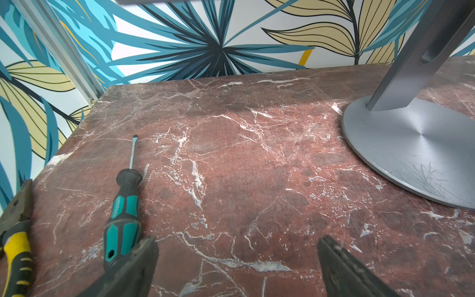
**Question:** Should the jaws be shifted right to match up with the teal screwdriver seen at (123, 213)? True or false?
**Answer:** false

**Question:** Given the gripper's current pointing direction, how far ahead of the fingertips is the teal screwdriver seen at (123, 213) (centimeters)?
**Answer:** 5.5 centimetres

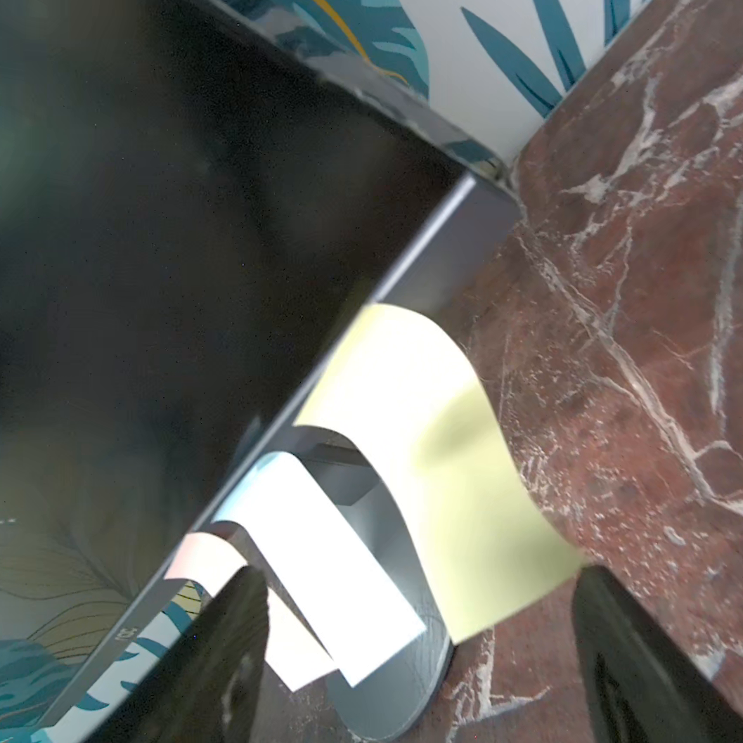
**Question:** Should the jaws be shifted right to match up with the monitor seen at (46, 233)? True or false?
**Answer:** false

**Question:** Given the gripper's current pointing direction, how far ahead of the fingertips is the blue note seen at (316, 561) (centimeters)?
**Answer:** 4.2 centimetres

